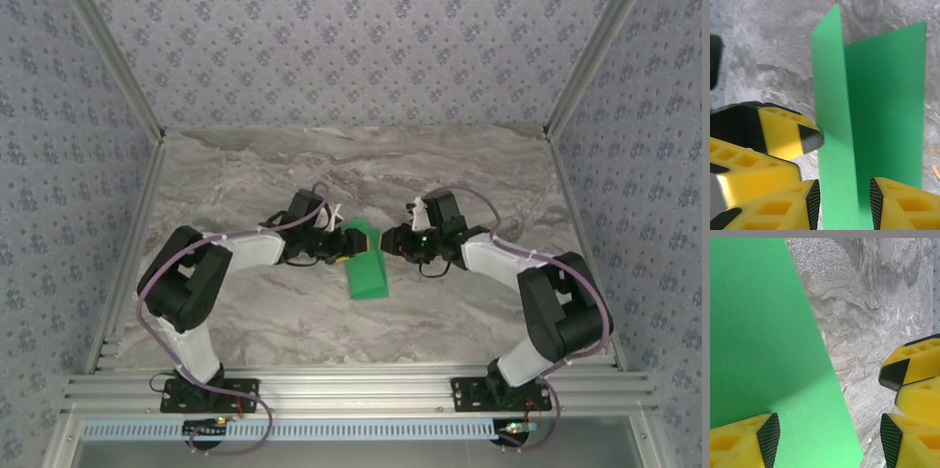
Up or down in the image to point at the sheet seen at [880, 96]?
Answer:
Up
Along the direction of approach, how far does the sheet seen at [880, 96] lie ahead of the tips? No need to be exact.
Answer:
3 inches
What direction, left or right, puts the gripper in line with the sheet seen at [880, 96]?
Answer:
Right
